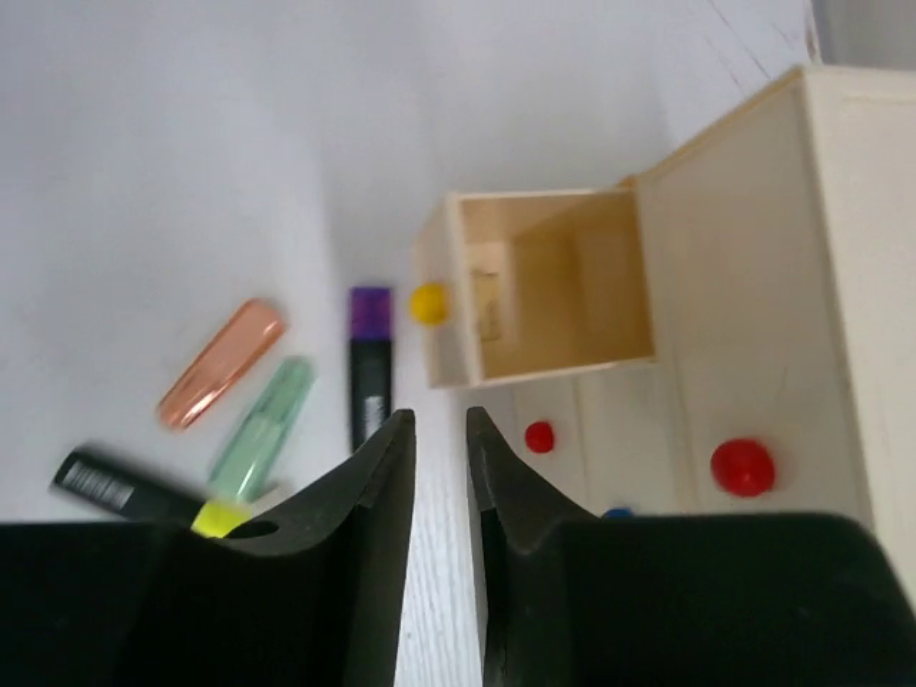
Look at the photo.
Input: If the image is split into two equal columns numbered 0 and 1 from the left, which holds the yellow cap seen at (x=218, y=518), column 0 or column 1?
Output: Column 0.
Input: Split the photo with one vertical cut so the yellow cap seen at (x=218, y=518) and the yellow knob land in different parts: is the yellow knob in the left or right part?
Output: Right.
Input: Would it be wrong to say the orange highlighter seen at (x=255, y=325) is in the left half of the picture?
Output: No.
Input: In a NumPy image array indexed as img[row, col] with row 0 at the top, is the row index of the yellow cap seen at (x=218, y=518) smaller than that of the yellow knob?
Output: No.
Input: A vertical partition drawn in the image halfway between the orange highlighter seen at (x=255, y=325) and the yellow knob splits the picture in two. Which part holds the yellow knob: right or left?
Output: Right.
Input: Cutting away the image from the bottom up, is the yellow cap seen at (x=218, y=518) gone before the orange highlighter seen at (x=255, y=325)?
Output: Yes.
